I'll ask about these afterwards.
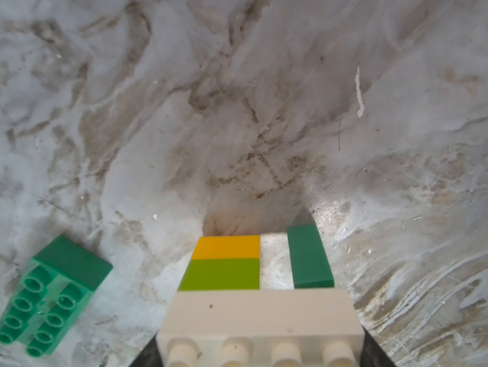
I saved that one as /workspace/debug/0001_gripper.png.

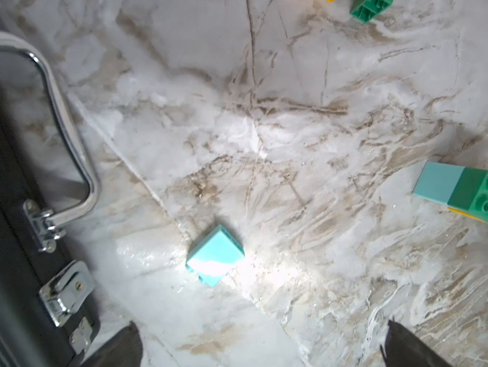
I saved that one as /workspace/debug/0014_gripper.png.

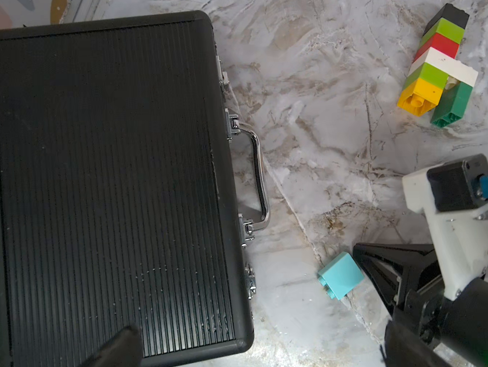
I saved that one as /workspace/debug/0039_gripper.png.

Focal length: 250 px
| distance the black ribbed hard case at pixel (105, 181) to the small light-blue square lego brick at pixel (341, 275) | 9.7 inches |
